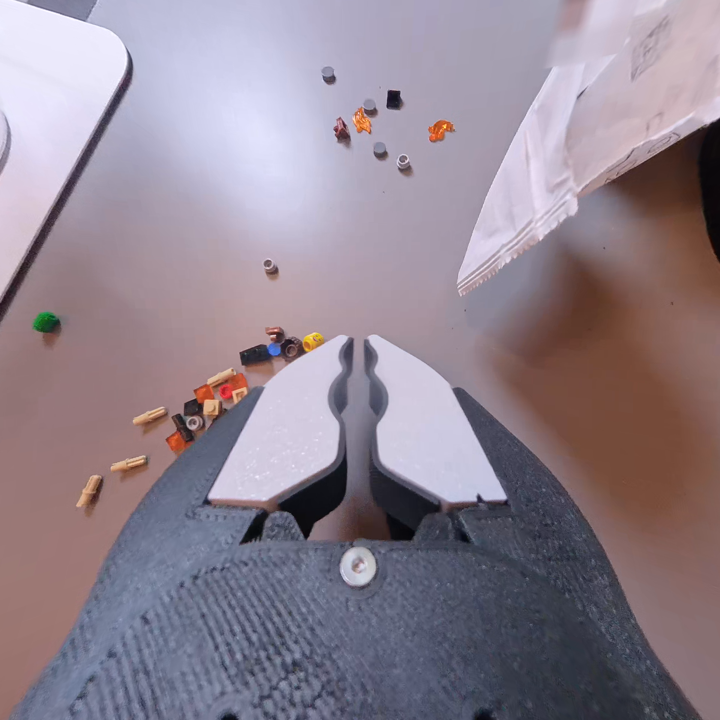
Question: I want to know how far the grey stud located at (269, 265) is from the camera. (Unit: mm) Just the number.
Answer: 179

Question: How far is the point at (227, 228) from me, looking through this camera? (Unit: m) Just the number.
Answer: 0.183

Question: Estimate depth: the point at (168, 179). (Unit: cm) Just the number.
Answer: 18.9

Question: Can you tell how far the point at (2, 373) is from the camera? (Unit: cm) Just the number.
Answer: 17.4

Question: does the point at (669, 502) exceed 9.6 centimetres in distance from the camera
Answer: Yes

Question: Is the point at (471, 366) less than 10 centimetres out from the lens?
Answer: No

